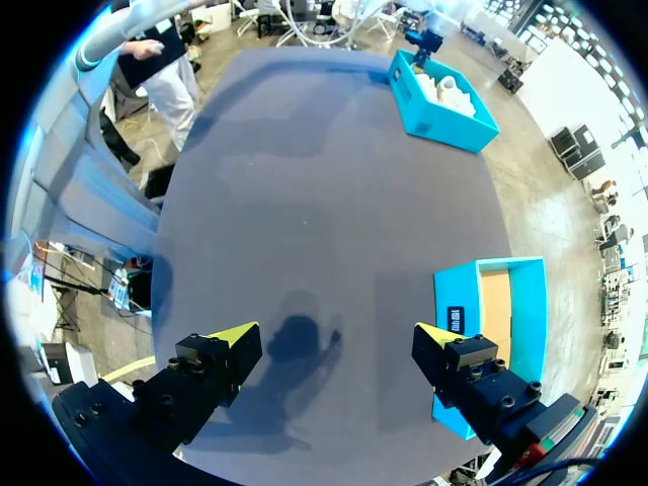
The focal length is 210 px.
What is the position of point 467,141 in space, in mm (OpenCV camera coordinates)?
(418, -349, 534)

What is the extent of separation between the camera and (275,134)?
0.474 metres

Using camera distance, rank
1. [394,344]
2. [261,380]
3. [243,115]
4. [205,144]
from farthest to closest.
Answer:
[243,115] → [205,144] → [394,344] → [261,380]

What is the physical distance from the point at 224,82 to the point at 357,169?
61.8 cm

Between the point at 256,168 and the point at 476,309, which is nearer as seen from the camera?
the point at 476,309

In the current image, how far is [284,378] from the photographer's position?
349 mm

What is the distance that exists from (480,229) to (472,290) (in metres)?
0.278

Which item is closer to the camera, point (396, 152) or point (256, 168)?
point (256, 168)

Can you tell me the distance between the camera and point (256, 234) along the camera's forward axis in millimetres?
409

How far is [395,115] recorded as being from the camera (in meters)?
0.558

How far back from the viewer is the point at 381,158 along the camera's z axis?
501 mm

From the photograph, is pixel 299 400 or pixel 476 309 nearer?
pixel 476 309

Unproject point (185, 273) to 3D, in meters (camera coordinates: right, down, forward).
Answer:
(-0.320, 0.052, 0.363)

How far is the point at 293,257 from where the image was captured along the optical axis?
41.0cm

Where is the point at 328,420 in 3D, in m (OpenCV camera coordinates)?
(-0.020, 0.357, 0.337)

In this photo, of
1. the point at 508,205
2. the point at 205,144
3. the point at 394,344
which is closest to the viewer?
the point at 394,344

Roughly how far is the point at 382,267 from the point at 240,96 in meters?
0.662

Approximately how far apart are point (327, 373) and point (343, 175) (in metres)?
0.425

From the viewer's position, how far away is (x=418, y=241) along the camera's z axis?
0.460 meters

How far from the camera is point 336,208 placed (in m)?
0.448

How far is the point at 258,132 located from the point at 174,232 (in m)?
0.326

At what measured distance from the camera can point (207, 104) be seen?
474mm

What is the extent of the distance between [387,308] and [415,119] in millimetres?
497
